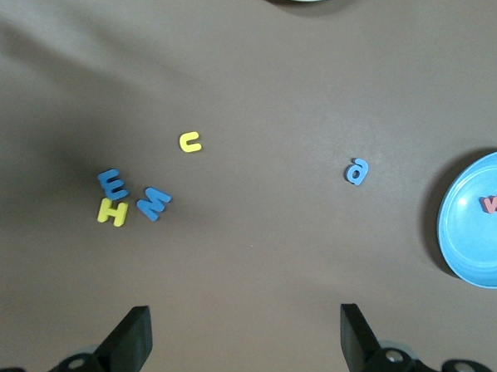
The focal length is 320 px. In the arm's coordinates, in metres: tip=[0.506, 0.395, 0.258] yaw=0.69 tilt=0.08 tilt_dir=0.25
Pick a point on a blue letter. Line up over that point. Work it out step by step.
Blue letter: at (152, 207)
Going straight down, the gripper lands at: (243, 207)
Offset right in the image: about -0.116 m
Offset up in the image: about 0.006 m
Image right, in the arm's axes = (cos(yaw), sin(yaw)) = (cos(0.69), sin(0.69)) = (0.771, 0.637)
Image up, in the arm's axes = (-sin(yaw), cos(yaw)) = (-0.637, 0.771)
Move = offset right * image right + offset up * image up = -0.116 * (0.771, 0.637) + 0.006 * (-0.637, 0.771) = (-0.093, -0.069) m
Target = tip + move = (0.506, 0.395) + (-0.093, -0.069) = (0.413, 0.326) m
Distance to move = sqrt((-0.093)^2 + (-0.069)^2) = 0.116 m
Lined up before the move (within 0.02 m)? 0.116 >= 0.02, so no
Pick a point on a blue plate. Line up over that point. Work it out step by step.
Blue plate: at (486, 247)
Going straight down, the gripper lands at: (243, 207)
Offset right in the image: about 0.349 m
Offset up in the image: about -0.067 m
Image right, in the arm's axes = (cos(yaw), sin(yaw)) = (cos(0.69), sin(0.69)) = (0.771, 0.637)
Image up, in the arm's axes = (-sin(yaw), cos(yaw)) = (-0.637, 0.771)
Move = offset right * image right + offset up * image up = 0.349 * (0.771, 0.637) + (-0.067) * (-0.637, 0.771) = (0.312, 0.171) m
Target = tip + move = (0.506, 0.395) + (0.312, 0.171) = (0.818, 0.566) m
Distance to move = sqrt(0.312^2 + 0.171^2) = 0.356 m
Lined up before the move (within 0.02 m)? 0.356 >= 0.02, so no
